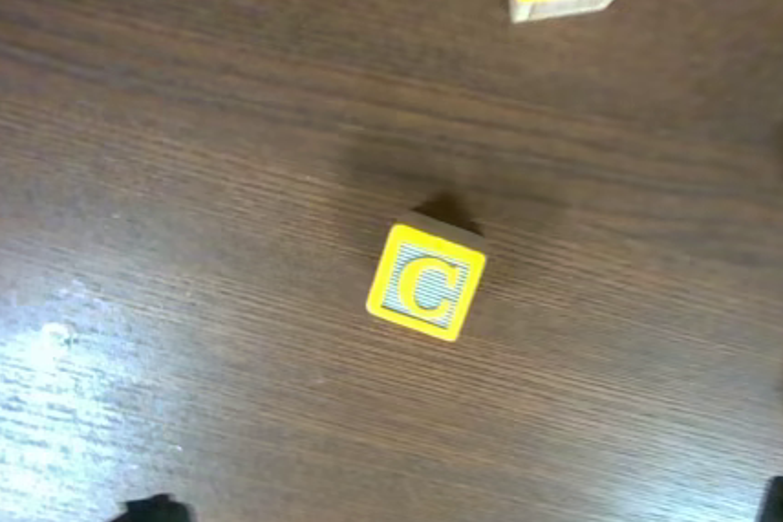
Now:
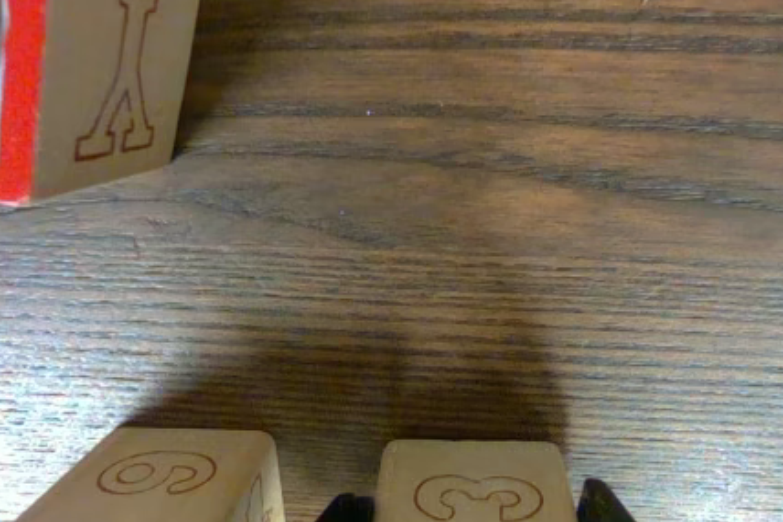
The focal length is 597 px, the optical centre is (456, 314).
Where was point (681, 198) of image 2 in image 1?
out of view
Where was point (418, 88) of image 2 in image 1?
out of view
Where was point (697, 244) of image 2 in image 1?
out of view
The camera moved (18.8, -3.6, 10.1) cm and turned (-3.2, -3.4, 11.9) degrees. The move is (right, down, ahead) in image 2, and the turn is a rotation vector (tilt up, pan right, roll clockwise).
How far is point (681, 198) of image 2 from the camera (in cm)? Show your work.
Same point in image 1: out of view, so can't triangulate
Depth by eye ≈ 8.7 cm
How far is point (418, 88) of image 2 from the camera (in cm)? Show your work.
Same point in image 1: out of view, so can't triangulate
Depth by eye ≈ 8.3 cm
